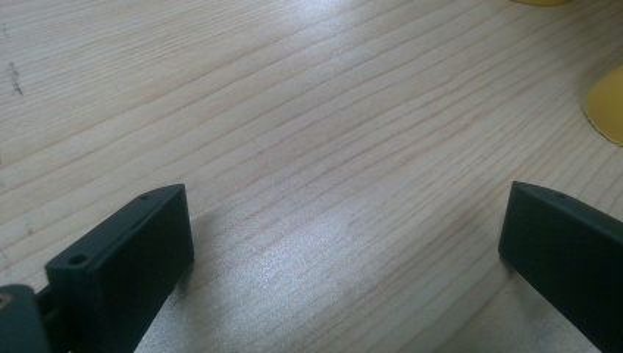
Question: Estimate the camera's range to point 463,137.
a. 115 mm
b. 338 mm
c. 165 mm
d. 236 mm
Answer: a

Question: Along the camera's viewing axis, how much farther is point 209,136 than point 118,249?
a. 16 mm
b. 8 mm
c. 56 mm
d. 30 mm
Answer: c

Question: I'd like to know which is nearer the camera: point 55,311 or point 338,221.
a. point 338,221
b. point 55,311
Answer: b

